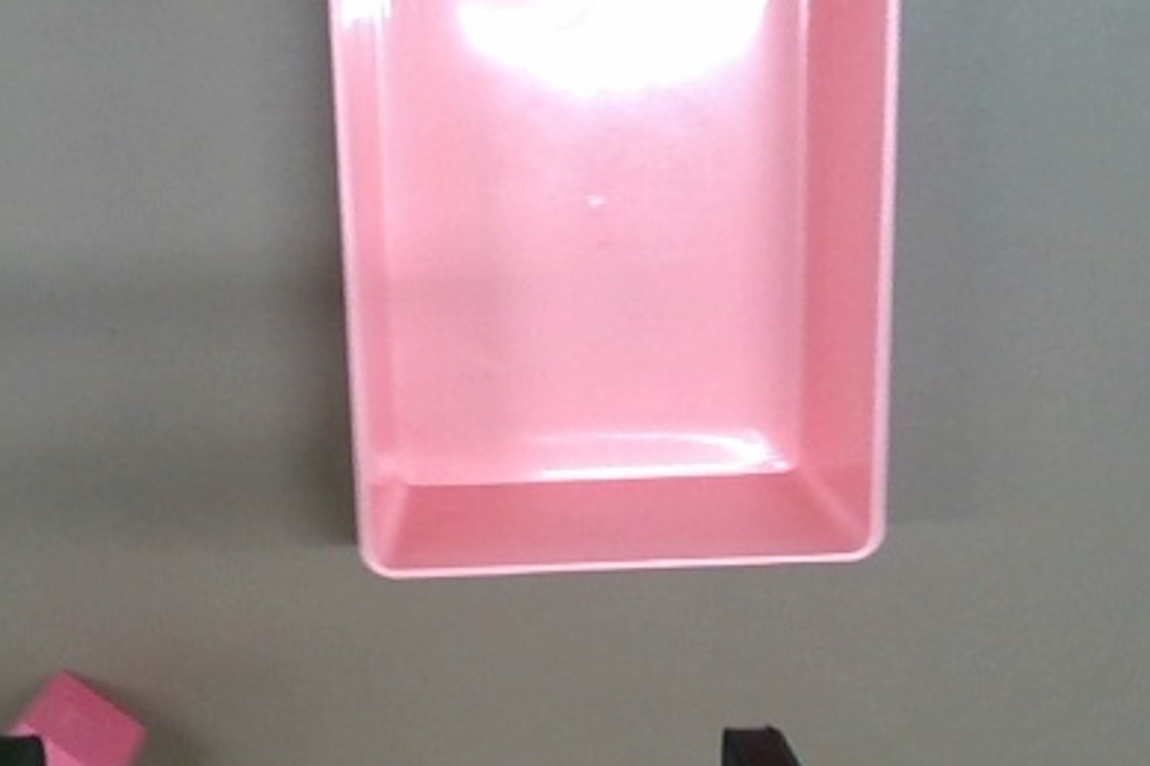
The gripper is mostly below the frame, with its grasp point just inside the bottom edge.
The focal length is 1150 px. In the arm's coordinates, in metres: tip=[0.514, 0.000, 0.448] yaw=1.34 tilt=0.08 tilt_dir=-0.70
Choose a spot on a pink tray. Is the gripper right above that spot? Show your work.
Pink tray: at (855, 211)
Where the gripper would land: (462, 286)
Offset right in the image ≈ 0.187 m
Offset up in the image ≈ 0.043 m
Image right, in the arm's axes = (cos(yaw), sin(yaw)) = (cos(1.34), sin(1.34)) = (0.229, 0.973)
Image up, in the arm's axes = (-sin(yaw), cos(yaw)) = (-0.973, 0.229)
Move = offset right · image right + offset up · image up = 0.187 · (0.229, 0.973) + 0.043 · (-0.973, 0.229) = (0.001, 0.192) m
Goal = tip + move = (0.514, 0.000) + (0.001, 0.192) = (0.515, 0.192) m
Length of the move = √(0.001² + 0.192²) = 0.192 m
Lined up (within 0.02 m)? 0.192 ≥ 0.02, so no
